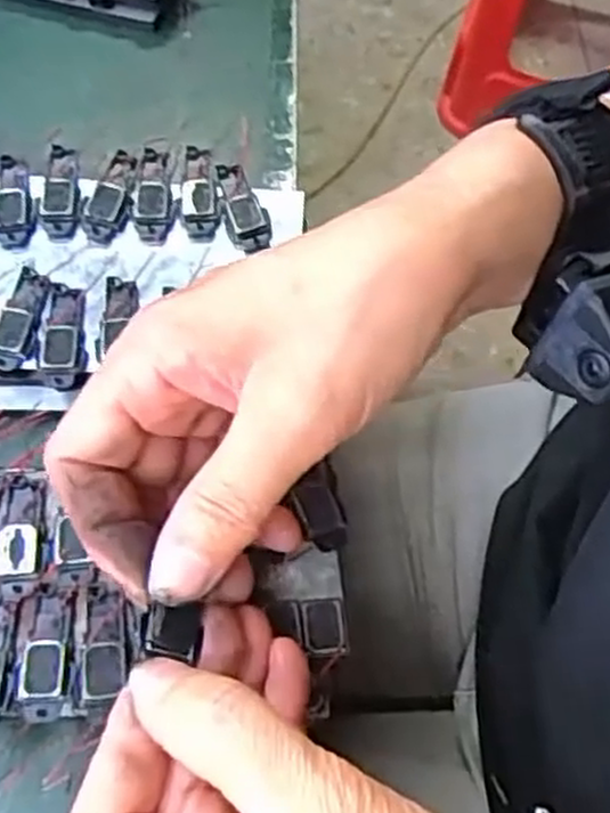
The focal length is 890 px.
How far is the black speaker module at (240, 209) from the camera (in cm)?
34.4
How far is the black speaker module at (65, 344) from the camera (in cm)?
32.3
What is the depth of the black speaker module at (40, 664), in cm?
26.6
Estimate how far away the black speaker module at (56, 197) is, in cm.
34.3
